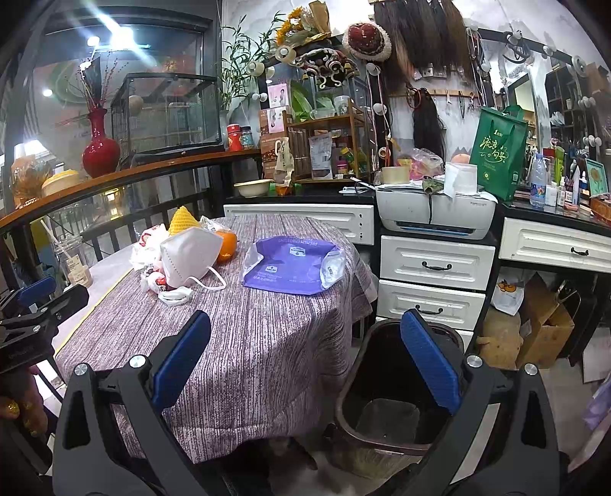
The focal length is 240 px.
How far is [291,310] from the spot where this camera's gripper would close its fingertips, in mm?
170

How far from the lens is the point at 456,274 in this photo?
708 mm

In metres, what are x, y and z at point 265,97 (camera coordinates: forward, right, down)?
(1.214, -0.253, -0.917)

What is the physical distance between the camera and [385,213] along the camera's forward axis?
2.487ft

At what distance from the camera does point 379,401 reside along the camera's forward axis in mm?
526

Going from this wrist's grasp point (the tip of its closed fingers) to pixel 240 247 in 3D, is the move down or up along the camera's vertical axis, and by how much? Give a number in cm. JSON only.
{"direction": "up", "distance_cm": 3.5}

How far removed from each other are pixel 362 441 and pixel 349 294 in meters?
0.23

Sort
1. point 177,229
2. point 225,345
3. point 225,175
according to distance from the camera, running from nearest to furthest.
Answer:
point 225,345, point 177,229, point 225,175

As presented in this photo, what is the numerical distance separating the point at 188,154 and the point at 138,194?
1.901ft

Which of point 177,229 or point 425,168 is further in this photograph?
point 425,168

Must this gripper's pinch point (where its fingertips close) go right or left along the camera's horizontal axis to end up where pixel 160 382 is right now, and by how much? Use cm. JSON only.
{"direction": "left", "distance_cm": 5.1}

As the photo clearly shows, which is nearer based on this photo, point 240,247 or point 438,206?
point 240,247

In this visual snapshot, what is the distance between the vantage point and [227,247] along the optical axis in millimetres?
447

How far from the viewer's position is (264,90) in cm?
121.5

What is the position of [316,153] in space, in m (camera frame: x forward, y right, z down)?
(1.066, 0.044, -0.451)

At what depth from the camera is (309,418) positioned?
30.8 centimetres

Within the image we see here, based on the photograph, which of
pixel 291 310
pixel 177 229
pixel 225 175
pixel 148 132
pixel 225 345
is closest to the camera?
pixel 225 345

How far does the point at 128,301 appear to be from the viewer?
0.33 metres

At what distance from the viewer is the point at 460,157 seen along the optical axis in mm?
828

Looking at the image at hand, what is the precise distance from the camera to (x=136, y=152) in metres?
0.82

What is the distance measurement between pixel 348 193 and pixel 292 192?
0.902 ft

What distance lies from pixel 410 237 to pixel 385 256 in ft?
0.40

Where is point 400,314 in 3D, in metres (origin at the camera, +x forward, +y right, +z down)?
(0.862, 0.376, 0.270)

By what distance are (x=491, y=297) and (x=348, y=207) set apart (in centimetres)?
65.4

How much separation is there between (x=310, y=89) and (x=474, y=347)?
1.48m

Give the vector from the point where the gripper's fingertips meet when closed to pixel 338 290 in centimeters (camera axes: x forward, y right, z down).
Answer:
(20.2, 4.5, 2.6)

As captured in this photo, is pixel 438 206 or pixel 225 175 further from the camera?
pixel 225 175
